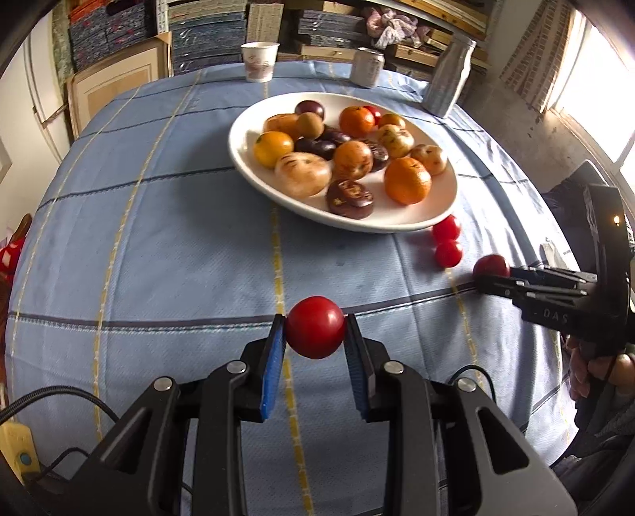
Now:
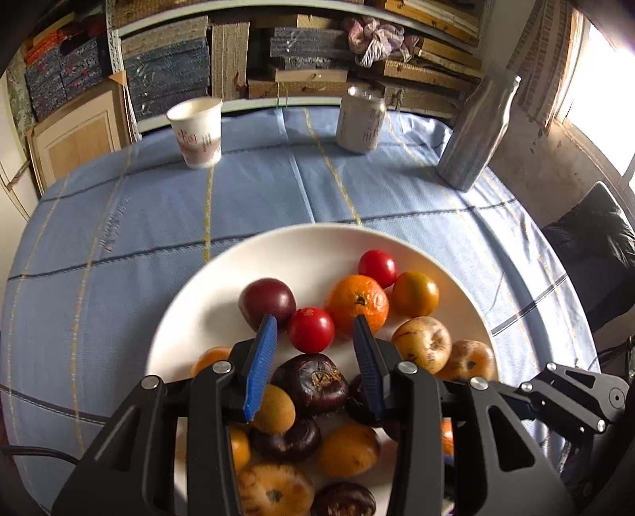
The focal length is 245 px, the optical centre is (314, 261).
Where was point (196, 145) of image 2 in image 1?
[259, 65]
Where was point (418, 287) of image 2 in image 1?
[391, 117]
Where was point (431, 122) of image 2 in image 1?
[424, 83]
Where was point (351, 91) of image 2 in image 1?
[361, 49]
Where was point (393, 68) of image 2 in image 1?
[404, 51]
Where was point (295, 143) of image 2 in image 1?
[322, 78]
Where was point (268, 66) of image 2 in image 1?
[294, 42]
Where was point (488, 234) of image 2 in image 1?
[455, 137]
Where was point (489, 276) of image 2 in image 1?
[452, 152]
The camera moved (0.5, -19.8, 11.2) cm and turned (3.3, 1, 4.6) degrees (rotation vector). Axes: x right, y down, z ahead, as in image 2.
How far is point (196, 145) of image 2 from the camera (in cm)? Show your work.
In image 1: (259, 65)
Lens distortion: too large to triangulate
Depth ≈ 25.2 cm
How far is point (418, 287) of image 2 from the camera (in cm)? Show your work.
In image 1: (391, 117)
Lens distortion: too large to triangulate
Depth ≈ 16.6 cm
